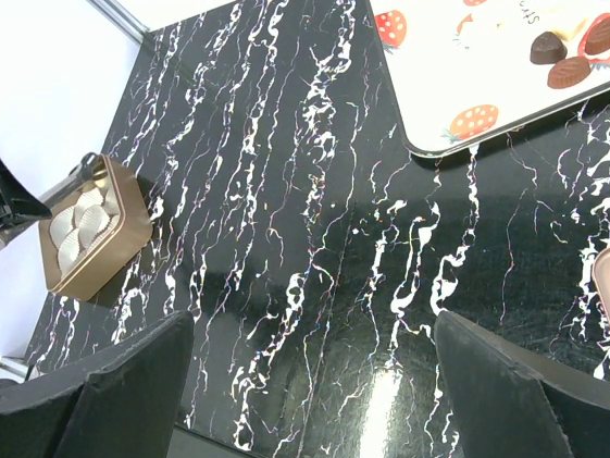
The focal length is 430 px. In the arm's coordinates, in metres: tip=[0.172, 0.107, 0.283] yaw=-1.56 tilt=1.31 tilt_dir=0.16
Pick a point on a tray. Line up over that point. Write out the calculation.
Tray: at (461, 71)
Going straight down, the gripper lands at: (474, 393)
Gap right in the image ≈ 0.040 m, after correcting for the viewing angle (in raw pixels, the point is left of the landing spot)
Gap up in the image ≈ 0.342 m
Image right, in the arm's axes = (cos(yaw), sin(yaw)) = (cos(-1.56), sin(-1.56)) = (0.011, -1.000)
Image up, in the arm's axes = (-sin(yaw), cos(yaw)) = (1.000, 0.011)
Move = gap right · image right + gap up · image up = 0.040 · (0.011, -1.000) + 0.342 · (1.000, 0.011) = (0.342, -0.036) m
New position = tip + move = (0.172, 0.107) + (0.342, -0.036) = (0.514, 0.071) m
Distance to move = √(0.342² + (-0.036)²) = 0.344 m
Already lined up (within 0.02 m)? 0.344 ≥ 0.02, so no
